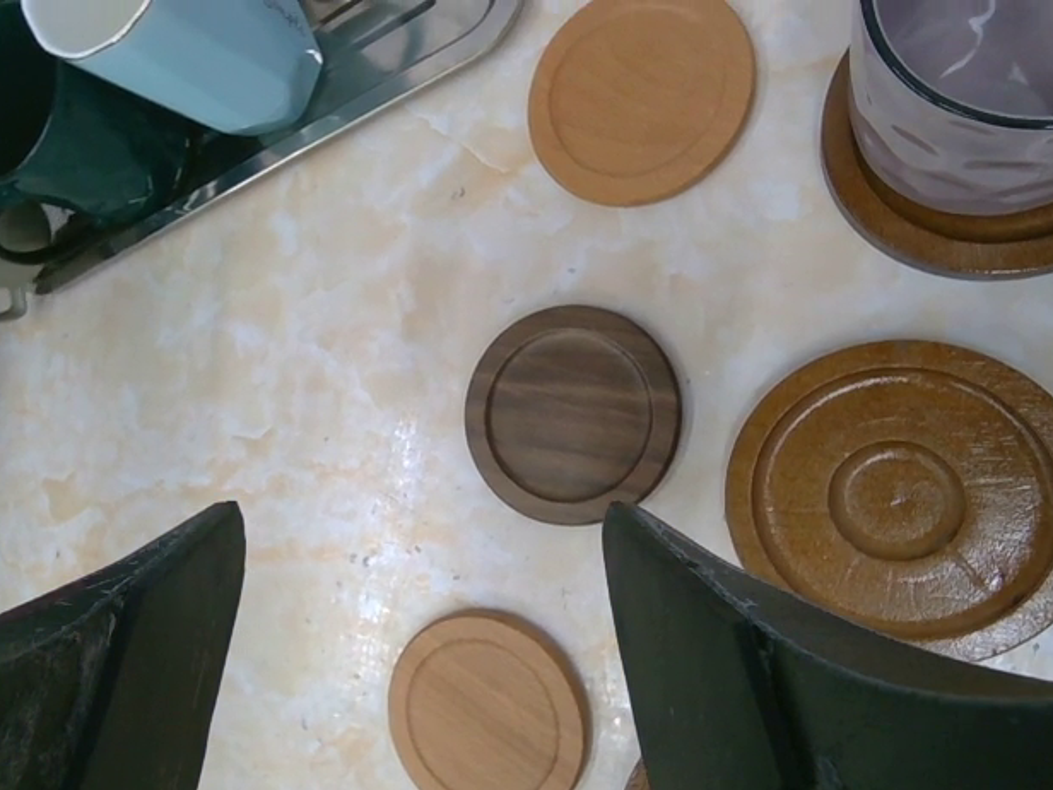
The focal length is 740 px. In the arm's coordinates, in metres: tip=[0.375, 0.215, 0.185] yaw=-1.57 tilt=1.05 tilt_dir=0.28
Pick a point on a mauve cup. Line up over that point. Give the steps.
Mauve cup: pixel (1017, 86)
Going straight down, the gripper lands at: (607, 509)
Gap right in the image ≈ 0.141 m
Gap up in the image ≈ 0.137 m
Image right, in the arm's axes = (cos(yaw), sin(yaw)) = (cos(-1.57), sin(-1.57)) = (0.001, -1.000)
Image up, in the arm's axes = (-sin(yaw), cos(yaw)) = (1.000, 0.001)
Move = gap right × image right + gap up × image up = 0.141 × (0.001, -1.000) + 0.137 × (1.000, 0.001) = (0.137, -0.141) m
Target = tip + move = (0.375, 0.215) + (0.137, -0.141) = (0.512, 0.074) m
Length of the move = √(0.137² + (-0.141)²) = 0.197 m
Lined up to begin with (within 0.02 m)? 0.197 ≥ 0.02, so no
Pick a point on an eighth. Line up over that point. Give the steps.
Eighth: pixel (983, 240)
Going straight down, the gripper lands at: (607, 509)
Gap right in the image ≈ 0.129 m
Gap up in the image ≈ 0.089 m
Image right, in the arm's axes = (cos(yaw), sin(yaw)) = (cos(-1.57), sin(-1.57)) = (0.001, -1.000)
Image up, in the arm's axes = (-sin(yaw), cos(yaw)) = (1.000, 0.001)
Move = gap right × image right + gap up × image up = 0.129 × (0.001, -1.000) + 0.089 × (1.000, 0.001) = (0.089, -0.129) m
Target = tip + move = (0.375, 0.215) + (0.089, -0.129) = (0.464, 0.086) m
Length of the move = √(0.089² + (-0.129)²) = 0.157 m
Lined up to begin with (within 0.02 m)? 0.157 ≥ 0.02, so no
